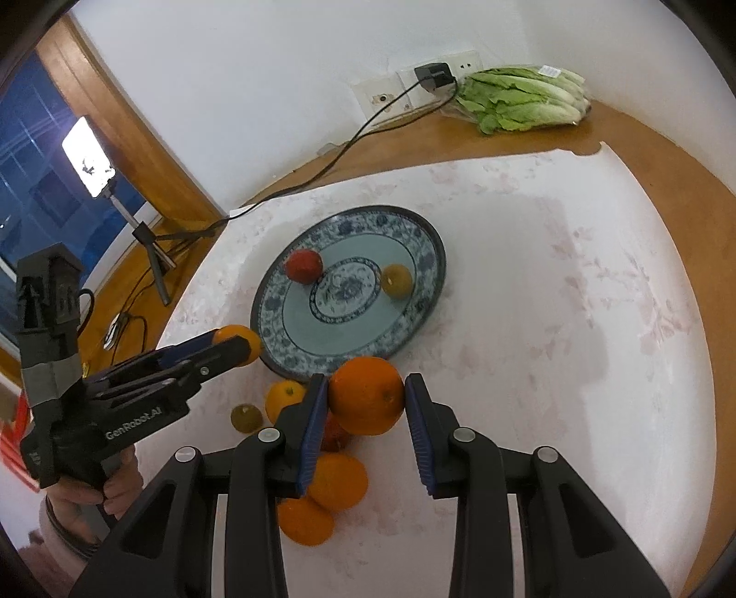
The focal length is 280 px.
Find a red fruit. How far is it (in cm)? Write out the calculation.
Position in the image: (302, 267)
Edge pixels: (303, 249), (303, 284)
Size in the image = 284 - 249 = 35 px
Real size ~ 3.1 cm
Distance = focal length * real size / size in the image = 280 * 3.1 / 35 = 24.8 cm
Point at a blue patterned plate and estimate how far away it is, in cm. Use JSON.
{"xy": [333, 320], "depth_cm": 22.4}
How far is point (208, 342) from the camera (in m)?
0.191
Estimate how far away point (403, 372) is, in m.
0.183
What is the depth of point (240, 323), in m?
0.277
